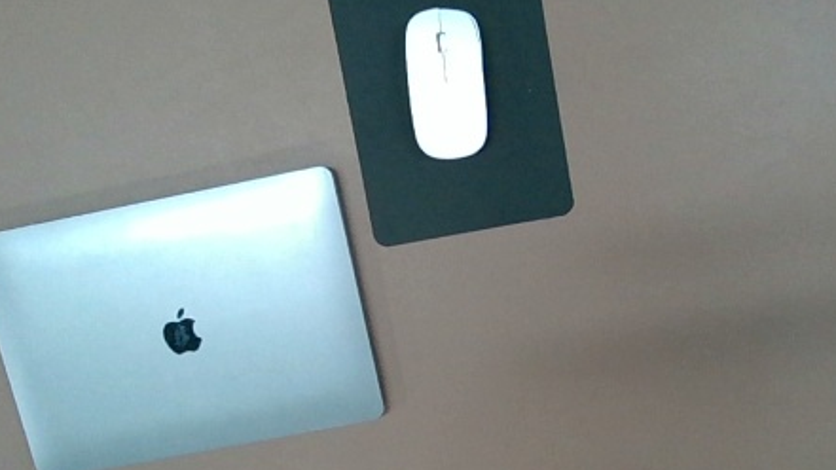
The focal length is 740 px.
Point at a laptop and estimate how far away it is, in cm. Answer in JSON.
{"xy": [188, 323], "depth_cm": 60.0}
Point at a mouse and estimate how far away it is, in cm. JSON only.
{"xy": [444, 65], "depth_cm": 54.9}
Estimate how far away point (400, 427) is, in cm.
62.0
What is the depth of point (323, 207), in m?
0.586
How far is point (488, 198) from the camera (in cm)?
59.3
